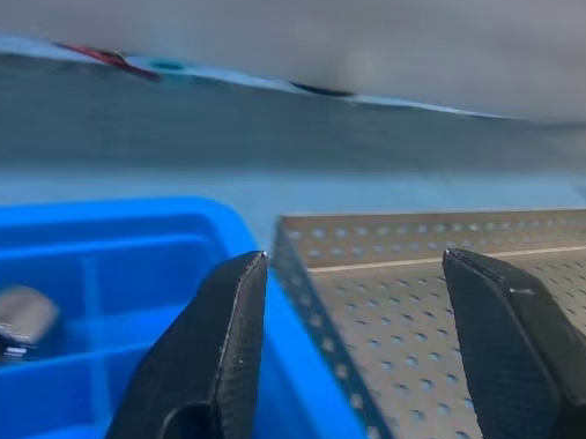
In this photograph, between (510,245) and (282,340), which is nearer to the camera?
(282,340)

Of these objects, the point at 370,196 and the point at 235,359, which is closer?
the point at 235,359

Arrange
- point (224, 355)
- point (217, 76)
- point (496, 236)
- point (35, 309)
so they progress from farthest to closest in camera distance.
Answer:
point (217, 76)
point (496, 236)
point (35, 309)
point (224, 355)

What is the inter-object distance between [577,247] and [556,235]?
0.108 feet

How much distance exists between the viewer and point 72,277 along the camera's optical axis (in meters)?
0.18

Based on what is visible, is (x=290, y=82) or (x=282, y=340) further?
(x=290, y=82)

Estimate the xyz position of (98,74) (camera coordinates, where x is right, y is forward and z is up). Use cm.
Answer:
(-22.2, 52.1, 16.6)

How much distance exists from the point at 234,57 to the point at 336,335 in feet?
1.55

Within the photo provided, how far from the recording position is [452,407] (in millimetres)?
200

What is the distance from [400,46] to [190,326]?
0.60 metres

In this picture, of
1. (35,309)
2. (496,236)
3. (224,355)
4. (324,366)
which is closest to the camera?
(224,355)

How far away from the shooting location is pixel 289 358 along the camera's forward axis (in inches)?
5.47

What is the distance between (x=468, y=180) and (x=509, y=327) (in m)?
0.41

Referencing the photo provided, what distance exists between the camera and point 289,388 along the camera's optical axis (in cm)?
13.3

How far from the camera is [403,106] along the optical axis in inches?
25.29

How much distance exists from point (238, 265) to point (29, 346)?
0.12 metres

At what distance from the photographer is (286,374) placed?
0.14 metres

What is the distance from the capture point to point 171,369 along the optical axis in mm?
65

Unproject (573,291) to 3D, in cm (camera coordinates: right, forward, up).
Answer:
(19.5, 30.3, -5.0)

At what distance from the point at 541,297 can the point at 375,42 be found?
569mm

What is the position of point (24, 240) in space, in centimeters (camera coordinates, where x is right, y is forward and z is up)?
(-10.5, 17.8, -0.8)

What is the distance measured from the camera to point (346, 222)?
0.896 ft

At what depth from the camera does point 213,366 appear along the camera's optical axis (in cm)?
6.4
